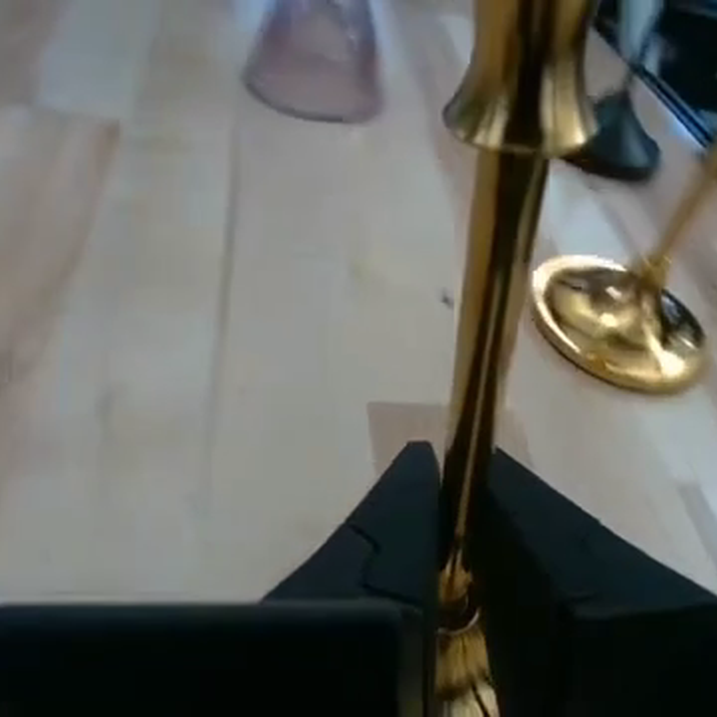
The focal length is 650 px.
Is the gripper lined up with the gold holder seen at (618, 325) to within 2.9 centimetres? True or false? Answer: false
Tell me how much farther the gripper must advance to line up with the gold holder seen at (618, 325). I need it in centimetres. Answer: 12.4 centimetres
